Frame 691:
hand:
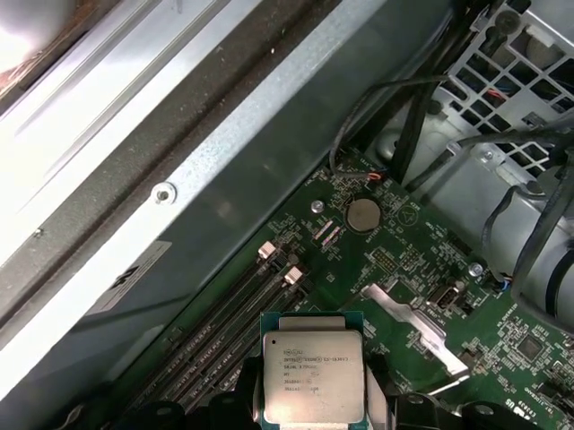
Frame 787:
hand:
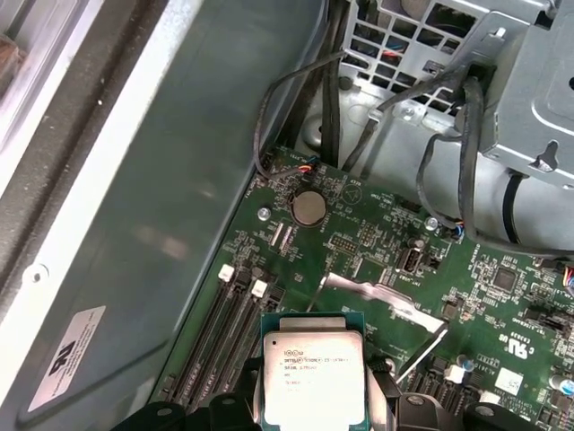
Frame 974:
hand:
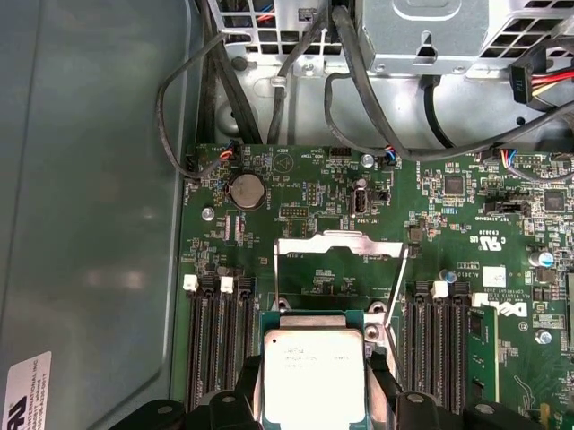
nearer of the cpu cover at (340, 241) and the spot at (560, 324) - the cpu cover at (340, 241)
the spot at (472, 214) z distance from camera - 20.8 centimetres
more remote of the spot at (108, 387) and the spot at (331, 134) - the spot at (331, 134)
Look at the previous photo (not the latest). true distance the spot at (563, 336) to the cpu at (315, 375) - 15.5 centimetres
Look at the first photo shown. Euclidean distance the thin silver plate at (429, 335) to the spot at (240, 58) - 18.8 centimetres
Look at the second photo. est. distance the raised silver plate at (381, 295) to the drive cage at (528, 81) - 12.8 centimetres
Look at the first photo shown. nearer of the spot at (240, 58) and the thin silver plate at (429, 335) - the spot at (240, 58)
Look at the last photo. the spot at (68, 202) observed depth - 11.5 centimetres
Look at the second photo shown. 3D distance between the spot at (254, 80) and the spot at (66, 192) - 11.2 centimetres
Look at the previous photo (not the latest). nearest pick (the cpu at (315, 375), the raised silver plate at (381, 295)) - the cpu
